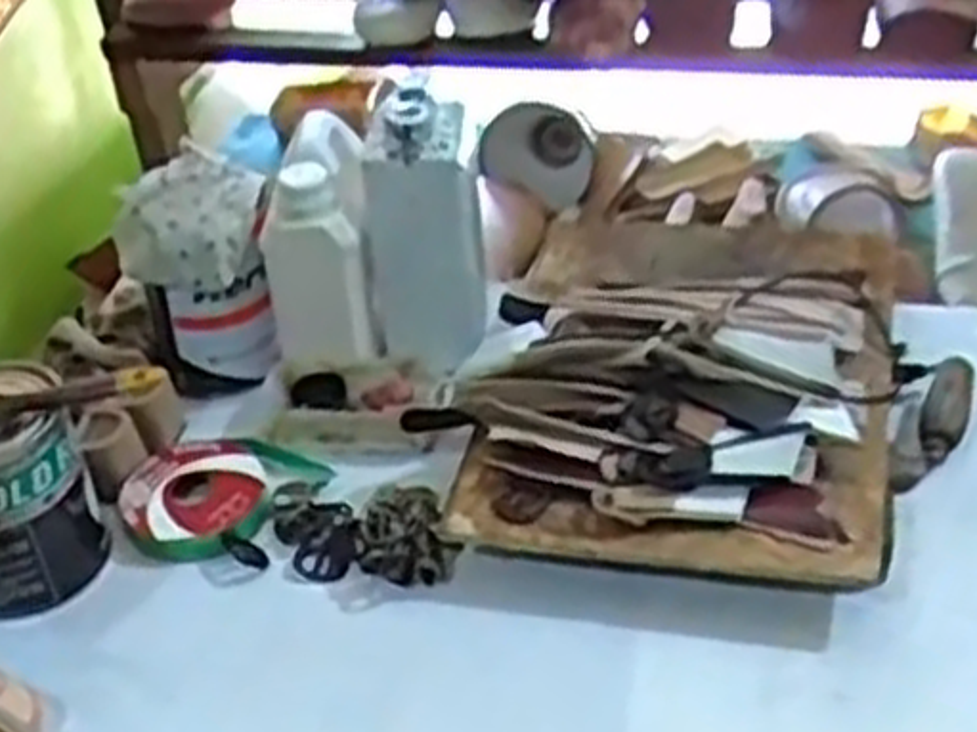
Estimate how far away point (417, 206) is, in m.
0.991
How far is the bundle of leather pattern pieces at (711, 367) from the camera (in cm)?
99.9
